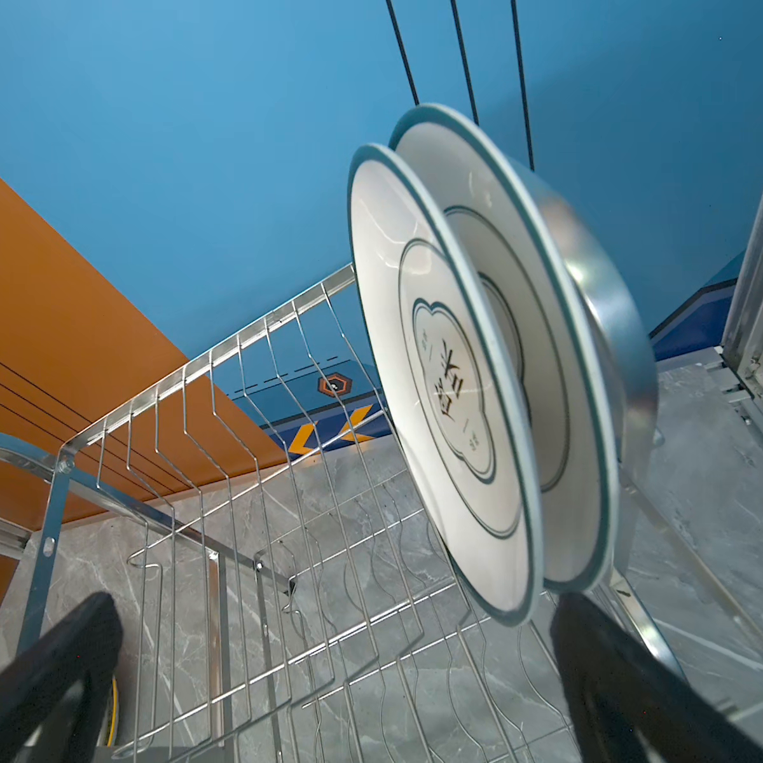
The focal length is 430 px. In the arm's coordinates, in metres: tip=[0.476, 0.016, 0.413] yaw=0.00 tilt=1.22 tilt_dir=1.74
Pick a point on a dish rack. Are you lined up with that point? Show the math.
Dish rack: at (350, 681)
Spot straight below the gripper: (537, 735)
Gap right in the image ~ -0.169 m
Gap up in the image ~ 0.042 m
Image right, in the arm's axes = (cos(yaw), sin(yaw)) = (cos(0.00), sin(0.00)) = (1.000, 0.000)
Image up, in the arm's axes = (-sin(yaw), cos(yaw)) = (0.000, 1.000)
Move = gap right * image right + gap up * image up = -0.169 * (1.000, 0.000) + 0.042 * (0.000, 1.000) = (-0.169, 0.042) m
New position = tip + move = (0.476, 0.016) + (-0.169, 0.042) = (0.307, 0.058) m
Length of the move = sqrt((-0.169)**2 + 0.042**2) = 0.174 m
Lined up (within 0.02 m)? 0.174 >= 0.02, so no
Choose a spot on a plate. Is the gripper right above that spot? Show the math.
Plate: at (451, 390)
Spot straight below the gripper: (537, 735)
Gap right in the image ~ 0.027 m (as if seen from straight overhead; perspective puts the point's pixel left of the landing spot)
Gap up in the image ~ 0.082 m
Image right, in the arm's axes = (cos(yaw), sin(yaw)) = (cos(0.00), sin(0.00)) = (1.000, 0.000)
Image up, in the arm's axes = (-sin(yaw), cos(yaw)) = (0.000, 1.000)
Move = gap right * image right + gap up * image up = 0.027 * (1.000, 0.000) + 0.082 * (0.000, 1.000) = (0.027, 0.082) m
New position = tip + move = (0.476, 0.016) + (0.027, 0.082) = (0.503, 0.098) m
Length of the move = sqrt(0.027**2 + 0.082**2) = 0.086 m
Lined up (within 0.02 m)? 0.086 >= 0.02, so no
